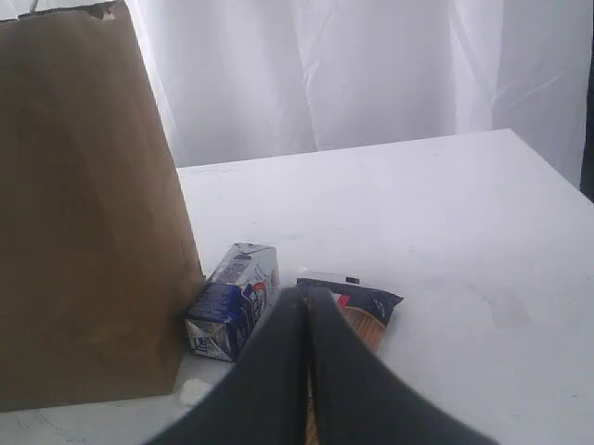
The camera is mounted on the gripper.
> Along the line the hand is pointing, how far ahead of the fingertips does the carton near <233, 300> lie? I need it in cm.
20.7
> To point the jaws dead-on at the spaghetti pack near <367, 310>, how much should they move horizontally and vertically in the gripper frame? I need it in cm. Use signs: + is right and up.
[5.7, -13.1]
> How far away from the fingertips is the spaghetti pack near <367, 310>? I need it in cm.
25.2
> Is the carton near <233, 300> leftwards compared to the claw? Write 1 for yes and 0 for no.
1
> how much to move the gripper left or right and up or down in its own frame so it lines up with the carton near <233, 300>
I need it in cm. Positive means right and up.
[-4.8, -12.2]
